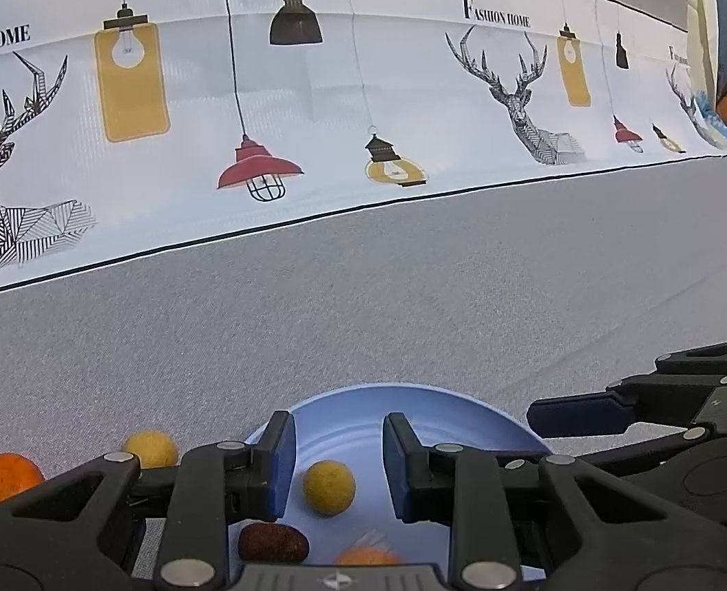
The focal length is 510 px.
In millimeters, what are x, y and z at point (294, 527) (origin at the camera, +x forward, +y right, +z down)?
(232, -33, 114)

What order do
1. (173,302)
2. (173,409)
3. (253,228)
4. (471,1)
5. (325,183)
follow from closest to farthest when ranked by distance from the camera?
1. (173,409)
2. (173,302)
3. (253,228)
4. (325,183)
5. (471,1)

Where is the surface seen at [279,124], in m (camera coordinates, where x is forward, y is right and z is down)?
(0.474, -0.081, -0.166)

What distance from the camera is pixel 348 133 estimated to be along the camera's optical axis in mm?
508

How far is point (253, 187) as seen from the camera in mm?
438

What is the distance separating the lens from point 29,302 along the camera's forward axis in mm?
310

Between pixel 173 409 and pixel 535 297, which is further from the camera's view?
pixel 535 297

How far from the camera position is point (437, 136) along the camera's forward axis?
1.837ft

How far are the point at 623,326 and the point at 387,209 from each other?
9.28 inches

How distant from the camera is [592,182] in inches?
23.88

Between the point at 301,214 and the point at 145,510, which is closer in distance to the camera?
the point at 145,510

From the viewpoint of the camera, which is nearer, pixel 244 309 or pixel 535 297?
pixel 244 309

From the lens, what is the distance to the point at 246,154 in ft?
1.48

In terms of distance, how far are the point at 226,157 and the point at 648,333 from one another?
1.339 ft

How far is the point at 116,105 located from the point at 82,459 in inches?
12.33

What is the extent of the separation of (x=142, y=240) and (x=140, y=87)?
153 millimetres

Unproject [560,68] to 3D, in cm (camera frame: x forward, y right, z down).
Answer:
(67.6, 29.8, -33.9)

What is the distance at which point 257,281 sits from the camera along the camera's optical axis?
366 millimetres

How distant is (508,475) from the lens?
0.10m

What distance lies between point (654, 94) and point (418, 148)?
2.050 feet

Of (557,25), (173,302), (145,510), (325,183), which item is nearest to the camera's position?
(145,510)

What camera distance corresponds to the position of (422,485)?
102mm

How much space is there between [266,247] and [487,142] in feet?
1.09
